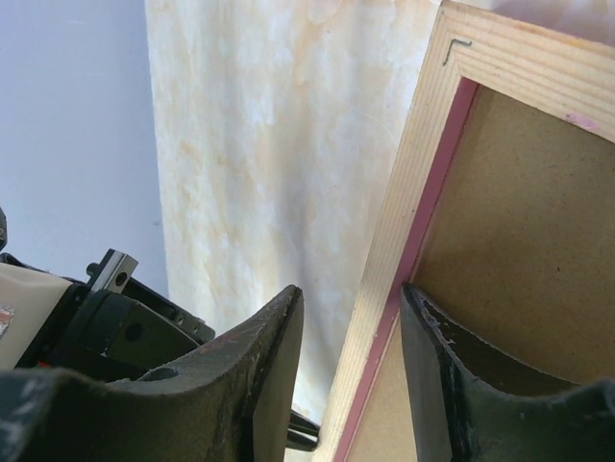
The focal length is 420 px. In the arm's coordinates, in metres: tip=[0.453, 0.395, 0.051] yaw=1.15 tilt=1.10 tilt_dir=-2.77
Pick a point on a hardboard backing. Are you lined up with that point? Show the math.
Hardboard backing: at (595, 262)
Going straight down, the gripper lands at: (376, 285)
Offset right in the image ≈ 0.074 m
Offset up in the image ≈ 0.024 m
Image right, in the arm's axes = (cos(yaw), sin(yaw)) = (cos(1.15), sin(1.15)) = (0.408, 0.913)
Image up, in the arm's axes = (-sin(yaw), cos(yaw)) = (-0.913, 0.408)
Move = offset right · image right + offset up · image up = 0.074 · (0.408, 0.913) + 0.024 · (-0.913, 0.408) = (0.008, 0.077) m
Goal = tip + move = (0.453, 0.395) + (0.008, 0.077) = (0.461, 0.472) m
Length of the move = √(0.008² + 0.077²) = 0.077 m
Lined up (within 0.02 m)? 0.077 ≥ 0.02, so no
